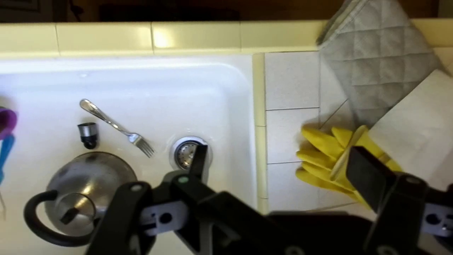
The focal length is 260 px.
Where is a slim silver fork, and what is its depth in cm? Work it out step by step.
Position in the image: (114, 123)
Edges: (81, 99), (153, 153)
Span in the image = √((153 - 81)² + (153 - 99)²) = 90 px
Real span ≈ 21.2 cm
Distance from the camera = focal length × real span / span in the image = 260 × 21.2 / 90 = 61.2 cm
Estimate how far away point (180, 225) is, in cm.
11.6
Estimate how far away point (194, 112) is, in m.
0.648
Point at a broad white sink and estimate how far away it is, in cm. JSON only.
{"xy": [141, 85], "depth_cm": 61.7}
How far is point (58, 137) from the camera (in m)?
0.641
